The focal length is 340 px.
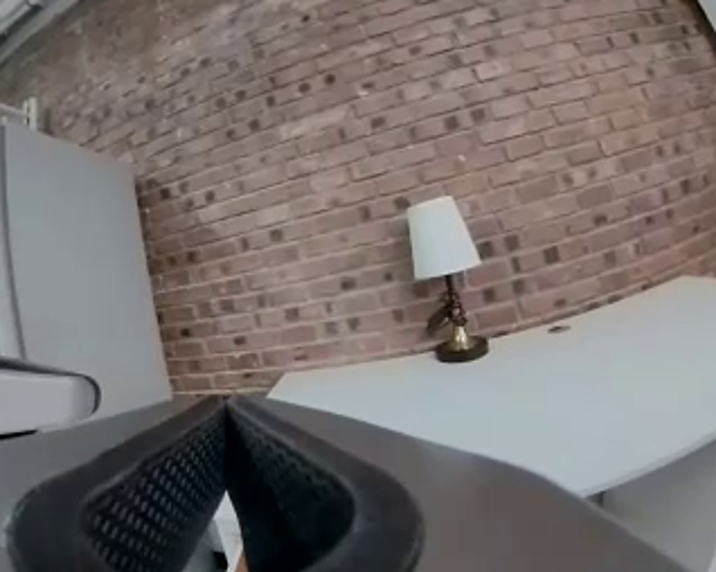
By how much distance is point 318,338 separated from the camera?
3.349ft

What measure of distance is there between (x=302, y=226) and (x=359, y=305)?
28.0cm

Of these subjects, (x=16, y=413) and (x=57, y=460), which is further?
(x=16, y=413)

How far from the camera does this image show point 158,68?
0.94 m

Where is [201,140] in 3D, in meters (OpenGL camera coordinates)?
(-0.494, 0.481, -0.964)

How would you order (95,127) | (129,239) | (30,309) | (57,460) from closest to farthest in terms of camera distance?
(57,460) < (30,309) < (129,239) < (95,127)

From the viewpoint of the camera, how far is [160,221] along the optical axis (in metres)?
1.00

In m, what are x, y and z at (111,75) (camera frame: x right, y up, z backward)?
(-0.937, 0.852, -0.937)

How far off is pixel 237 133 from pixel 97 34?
0.93 metres

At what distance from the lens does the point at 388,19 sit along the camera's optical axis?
91.4 cm

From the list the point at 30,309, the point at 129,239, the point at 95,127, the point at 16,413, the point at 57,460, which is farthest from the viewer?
the point at 95,127

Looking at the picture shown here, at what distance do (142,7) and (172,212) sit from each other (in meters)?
0.94

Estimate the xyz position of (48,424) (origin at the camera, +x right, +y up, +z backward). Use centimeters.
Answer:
(-14.4, -7.9, -11.9)

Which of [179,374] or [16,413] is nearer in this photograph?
[16,413]

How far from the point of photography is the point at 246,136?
3.152 feet

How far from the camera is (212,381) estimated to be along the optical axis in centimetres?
104.8

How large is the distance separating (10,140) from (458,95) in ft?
3.93

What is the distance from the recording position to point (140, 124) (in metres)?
0.96

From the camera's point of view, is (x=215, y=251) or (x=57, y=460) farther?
(x=215, y=251)

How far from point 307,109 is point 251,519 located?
41.58 inches

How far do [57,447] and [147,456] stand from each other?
0.02m

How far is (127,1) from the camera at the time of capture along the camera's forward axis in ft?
2.95

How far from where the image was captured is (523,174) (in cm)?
96.1
